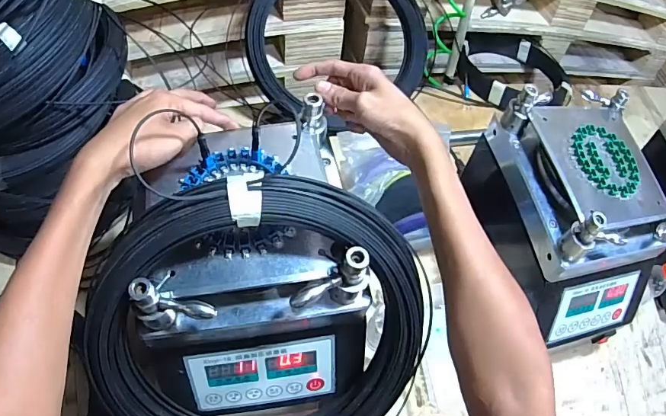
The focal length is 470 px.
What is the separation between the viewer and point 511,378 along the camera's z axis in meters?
0.331

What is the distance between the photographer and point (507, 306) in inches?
14.02

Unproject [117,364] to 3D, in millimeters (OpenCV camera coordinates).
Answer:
(-188, 138, 365)

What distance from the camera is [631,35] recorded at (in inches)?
40.46

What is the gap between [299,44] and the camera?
2.932 feet

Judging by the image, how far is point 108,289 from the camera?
1.131ft

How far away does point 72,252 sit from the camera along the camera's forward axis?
0.305m

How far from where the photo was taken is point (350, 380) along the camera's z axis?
0.484 metres

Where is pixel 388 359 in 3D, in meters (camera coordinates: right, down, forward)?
(0.057, 0.143, 0.433)

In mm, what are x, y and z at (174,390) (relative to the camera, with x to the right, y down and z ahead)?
(-162, 190, 440)

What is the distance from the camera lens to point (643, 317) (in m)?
0.715

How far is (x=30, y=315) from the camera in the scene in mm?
258
